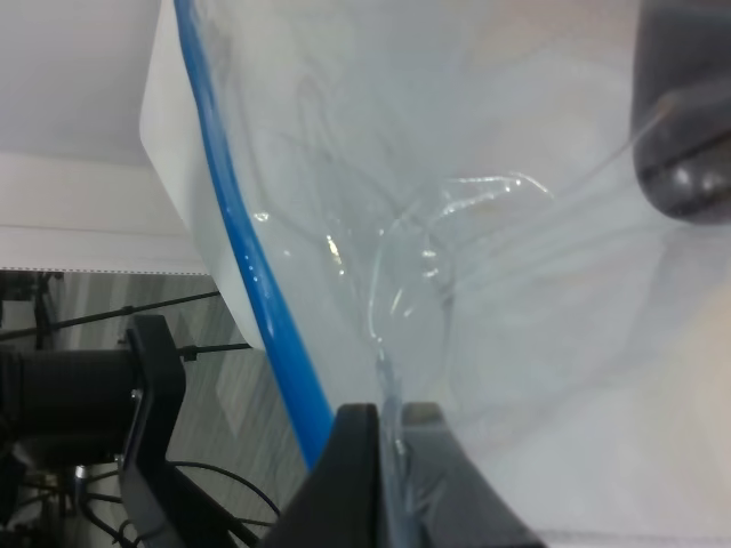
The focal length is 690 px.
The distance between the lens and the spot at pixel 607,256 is 27.4 centimeters.
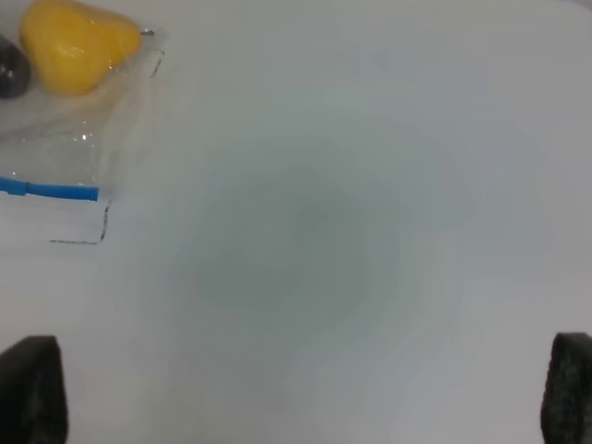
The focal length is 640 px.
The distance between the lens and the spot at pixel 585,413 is 11.7 centimeters.
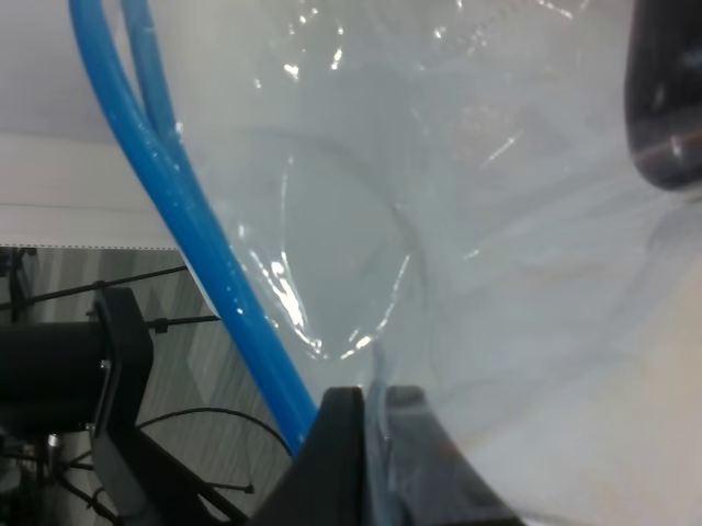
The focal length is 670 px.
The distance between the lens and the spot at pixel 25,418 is 57.5 centimeters.
